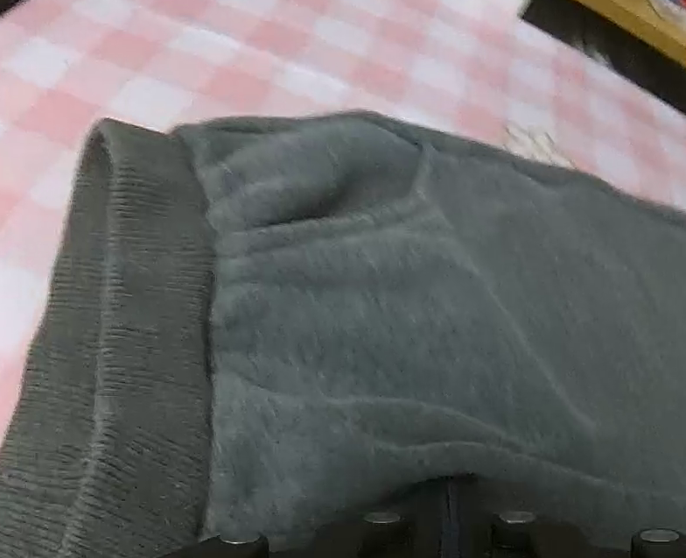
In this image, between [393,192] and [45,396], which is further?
[393,192]

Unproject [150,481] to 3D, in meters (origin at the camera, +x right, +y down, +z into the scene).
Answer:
(-0.043, 0.043, 0.134)

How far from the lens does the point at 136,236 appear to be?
0.578 feet

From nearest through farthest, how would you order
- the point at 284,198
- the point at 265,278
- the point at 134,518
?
the point at 134,518 → the point at 265,278 → the point at 284,198

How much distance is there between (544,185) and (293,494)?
0.164 metres

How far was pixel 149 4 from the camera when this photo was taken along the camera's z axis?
27.8 cm

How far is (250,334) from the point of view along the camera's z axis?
16.8 centimetres

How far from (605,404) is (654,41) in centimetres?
33.3

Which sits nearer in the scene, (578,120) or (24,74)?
(24,74)

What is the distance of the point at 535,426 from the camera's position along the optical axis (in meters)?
0.173

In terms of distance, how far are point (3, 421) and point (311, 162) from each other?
12.4 cm

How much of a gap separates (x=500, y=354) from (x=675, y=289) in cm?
9.9

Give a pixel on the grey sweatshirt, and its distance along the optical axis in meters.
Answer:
(528, 321), 0.198 meters

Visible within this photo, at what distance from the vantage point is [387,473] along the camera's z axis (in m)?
0.144

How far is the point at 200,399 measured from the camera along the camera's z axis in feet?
0.500

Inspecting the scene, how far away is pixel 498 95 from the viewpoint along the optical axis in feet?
1.057

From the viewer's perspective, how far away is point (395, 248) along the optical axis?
195 mm

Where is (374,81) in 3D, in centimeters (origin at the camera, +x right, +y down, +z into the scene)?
(1.2, -9.1, 29.2)
